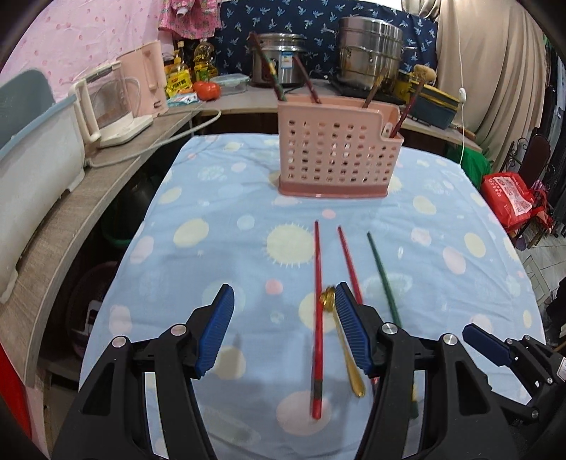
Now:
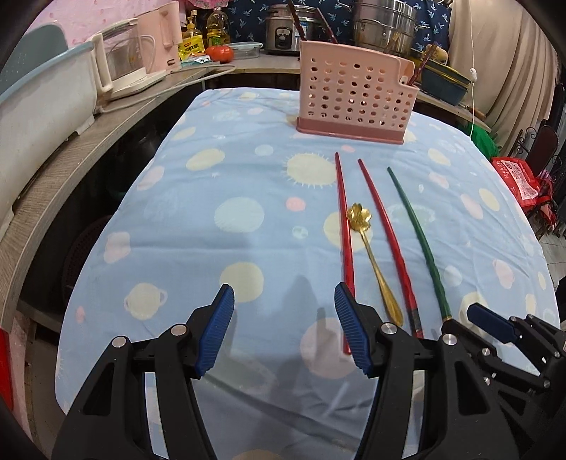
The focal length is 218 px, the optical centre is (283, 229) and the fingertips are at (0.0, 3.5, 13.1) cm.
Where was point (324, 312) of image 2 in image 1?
[296, 388]
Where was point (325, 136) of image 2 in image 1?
[306, 198]
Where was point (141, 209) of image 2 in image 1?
[136, 285]
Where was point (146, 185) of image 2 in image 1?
[139, 258]
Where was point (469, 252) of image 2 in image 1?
[444, 316]
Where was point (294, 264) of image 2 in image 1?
[271, 348]
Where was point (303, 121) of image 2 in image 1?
[284, 184]
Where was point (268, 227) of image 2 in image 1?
[249, 312]
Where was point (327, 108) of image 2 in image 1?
[307, 171]
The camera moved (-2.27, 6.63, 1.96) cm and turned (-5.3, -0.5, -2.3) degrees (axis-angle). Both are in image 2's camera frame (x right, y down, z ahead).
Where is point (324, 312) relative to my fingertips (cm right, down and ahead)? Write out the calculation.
Match in image 1: (296, 388)
Lens distortion: too large to triangulate
Depth by eye ≈ 15.2 cm
Right of the camera ≈ 3.1 cm
Down from the camera ≈ 6.2 cm
Offset = (right, down, depth) - fingertips = (3.1, 6.2, 15.2) - (0.0, 3.5, 13.1) = (3.1, 2.7, 2.1) cm
Between the fingers? no
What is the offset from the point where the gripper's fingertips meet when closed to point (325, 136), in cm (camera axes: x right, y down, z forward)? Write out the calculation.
Match in image 1: (306, 198)
Lens distortion: too large to triangulate
Depth by eye ≈ 31.0 cm
Right of the camera ≈ 6.4 cm
Down from the camera ≈ -14.3 cm
Offset = (right, down, depth) - fingertips = (6.4, -14.3, 31.0) - (0.0, 3.5, 13.1) = (6.4, -17.8, 17.9) cm
Between the fingers? no
